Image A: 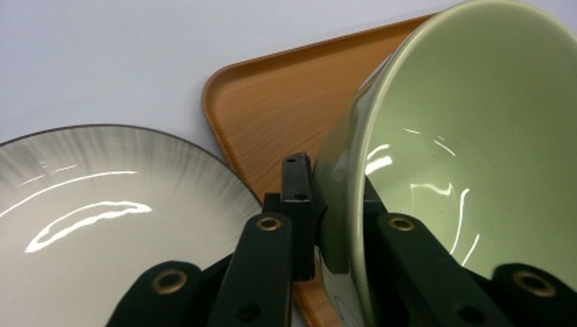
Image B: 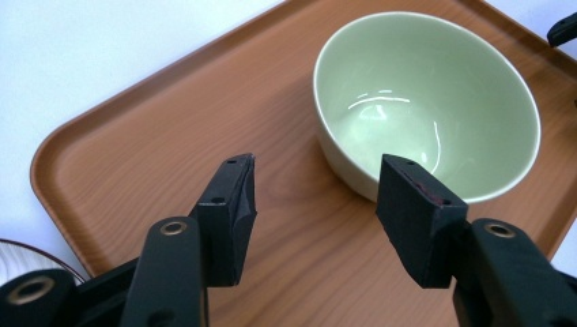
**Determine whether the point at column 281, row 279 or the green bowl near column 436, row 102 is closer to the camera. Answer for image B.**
the point at column 281, row 279

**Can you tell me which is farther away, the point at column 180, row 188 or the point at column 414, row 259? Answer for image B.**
the point at column 180, row 188

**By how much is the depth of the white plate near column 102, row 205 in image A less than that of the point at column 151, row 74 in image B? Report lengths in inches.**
1.7 inches

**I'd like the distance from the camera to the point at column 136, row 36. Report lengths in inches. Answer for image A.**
8.4 inches

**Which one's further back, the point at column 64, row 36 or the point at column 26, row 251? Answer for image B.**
the point at column 64, row 36

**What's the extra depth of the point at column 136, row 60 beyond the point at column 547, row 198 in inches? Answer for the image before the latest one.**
2.3 inches

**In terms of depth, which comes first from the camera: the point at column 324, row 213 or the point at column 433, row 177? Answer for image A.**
the point at column 324, row 213

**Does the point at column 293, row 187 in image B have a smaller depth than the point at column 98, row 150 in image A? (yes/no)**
no

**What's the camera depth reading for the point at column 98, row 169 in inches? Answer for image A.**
6.5 inches

